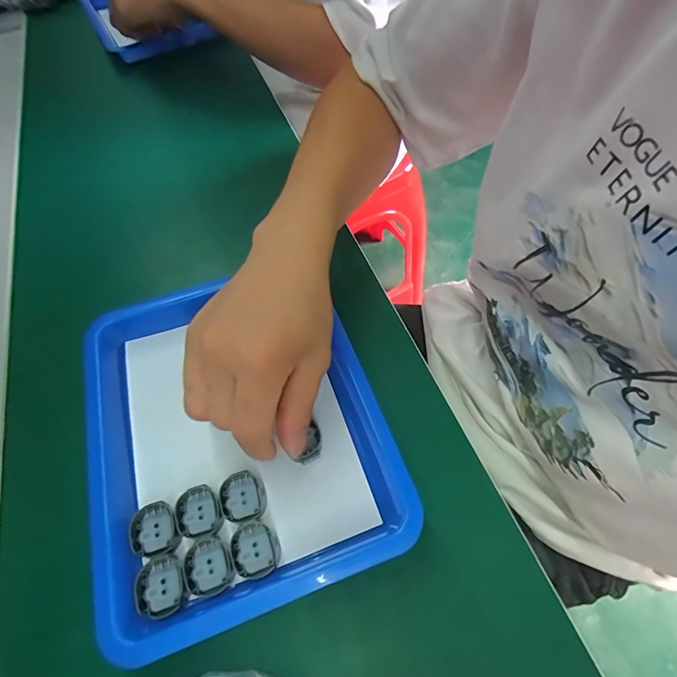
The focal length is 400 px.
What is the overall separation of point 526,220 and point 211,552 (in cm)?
28.4

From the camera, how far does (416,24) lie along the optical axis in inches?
11.06

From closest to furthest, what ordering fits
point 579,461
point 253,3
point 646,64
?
point 646,64 → point 579,461 → point 253,3

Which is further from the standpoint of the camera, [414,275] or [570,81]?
[414,275]

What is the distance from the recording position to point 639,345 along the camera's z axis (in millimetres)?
220

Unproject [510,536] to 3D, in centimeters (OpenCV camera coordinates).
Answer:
(10.7, 12.3, 24.9)

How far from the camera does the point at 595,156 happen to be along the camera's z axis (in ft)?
0.686

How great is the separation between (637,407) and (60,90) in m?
0.914

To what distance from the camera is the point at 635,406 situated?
9.54 inches

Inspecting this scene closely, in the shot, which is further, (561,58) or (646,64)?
(561,58)

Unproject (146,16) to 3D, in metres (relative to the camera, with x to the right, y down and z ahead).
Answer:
(-0.246, -0.413, 0.514)

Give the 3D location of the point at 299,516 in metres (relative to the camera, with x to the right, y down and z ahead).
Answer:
(-0.023, 0.108, 0.241)

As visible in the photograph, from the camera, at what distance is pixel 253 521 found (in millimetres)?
233

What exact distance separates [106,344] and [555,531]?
14.69 inches

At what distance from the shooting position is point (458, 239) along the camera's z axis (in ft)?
4.270

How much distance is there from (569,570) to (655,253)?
0.259 m

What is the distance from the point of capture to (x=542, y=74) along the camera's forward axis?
23.5 cm

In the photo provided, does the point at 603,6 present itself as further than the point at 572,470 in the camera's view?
No

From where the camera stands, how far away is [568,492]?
281 mm

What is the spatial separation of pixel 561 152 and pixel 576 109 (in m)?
0.022

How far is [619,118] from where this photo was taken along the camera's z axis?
19.4cm

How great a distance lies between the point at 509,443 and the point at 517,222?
185mm

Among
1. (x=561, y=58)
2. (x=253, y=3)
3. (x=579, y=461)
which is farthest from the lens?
(x=253, y=3)
